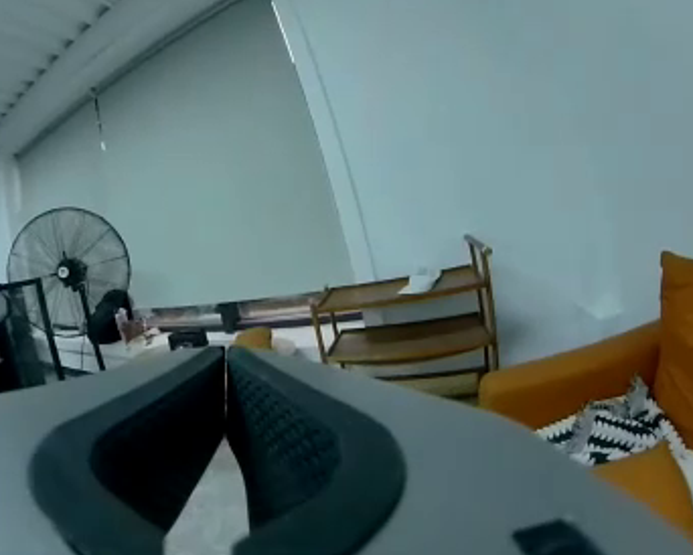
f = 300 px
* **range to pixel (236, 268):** 179 cm
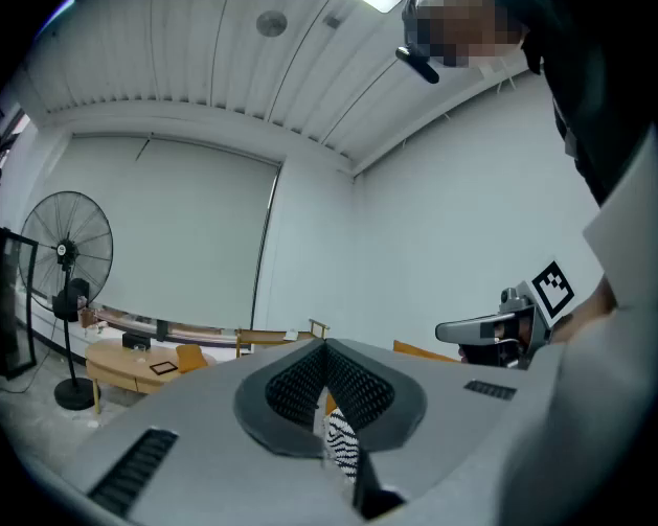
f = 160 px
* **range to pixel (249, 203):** 150 cm
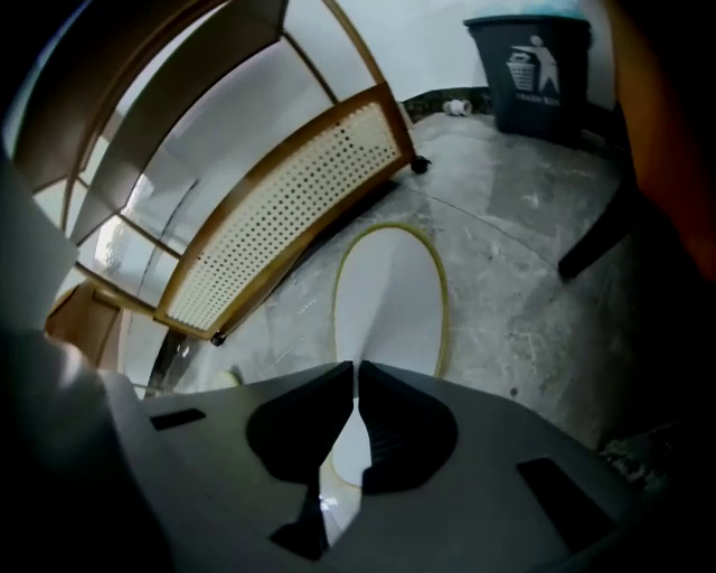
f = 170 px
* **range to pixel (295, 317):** 29 cm
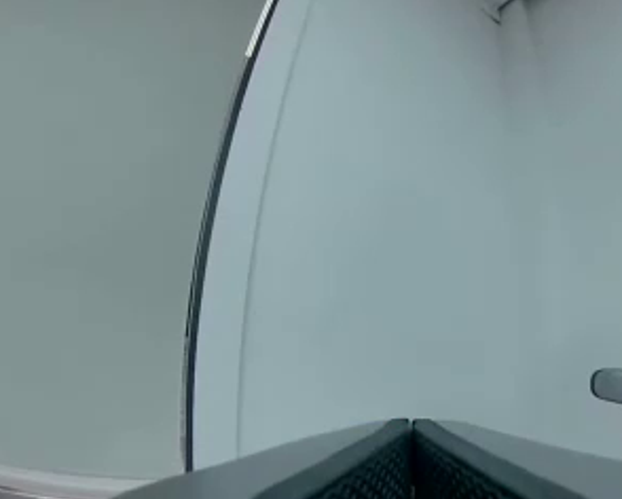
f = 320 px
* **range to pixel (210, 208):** 86 cm
